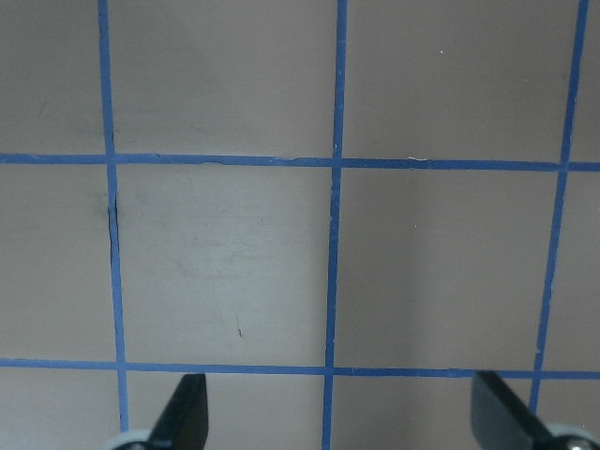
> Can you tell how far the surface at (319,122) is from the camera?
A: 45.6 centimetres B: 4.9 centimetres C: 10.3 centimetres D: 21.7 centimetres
A
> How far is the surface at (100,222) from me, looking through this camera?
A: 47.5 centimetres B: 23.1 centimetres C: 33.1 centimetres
A
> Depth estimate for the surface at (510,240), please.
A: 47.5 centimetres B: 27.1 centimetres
A
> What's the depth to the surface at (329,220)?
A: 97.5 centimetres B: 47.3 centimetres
B
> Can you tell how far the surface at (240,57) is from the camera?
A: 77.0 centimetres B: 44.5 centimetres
B
